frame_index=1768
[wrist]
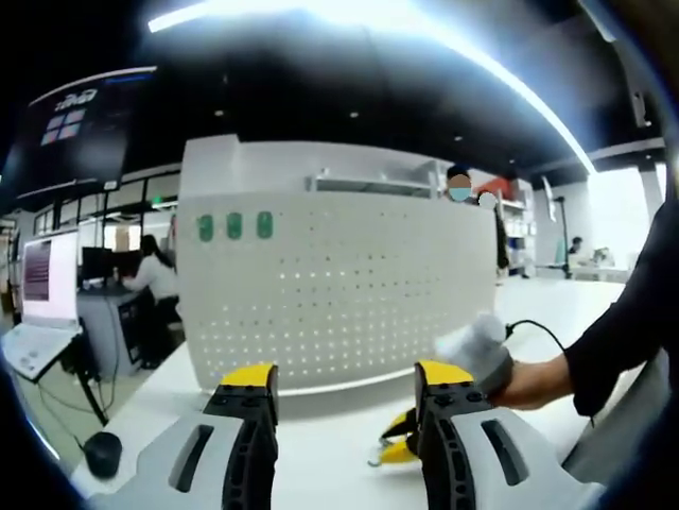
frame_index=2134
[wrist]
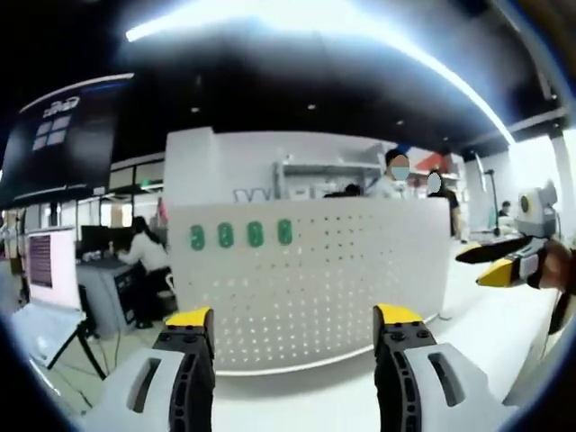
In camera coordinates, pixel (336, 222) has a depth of 1 foot.
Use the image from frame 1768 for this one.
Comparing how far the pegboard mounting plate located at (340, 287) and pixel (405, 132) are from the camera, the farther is pixel (405, 132).
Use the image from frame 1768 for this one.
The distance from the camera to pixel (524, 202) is 11 feet.
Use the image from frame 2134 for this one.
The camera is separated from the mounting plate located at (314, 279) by 1 foot.
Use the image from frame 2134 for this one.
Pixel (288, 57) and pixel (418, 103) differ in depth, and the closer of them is pixel (288, 57).
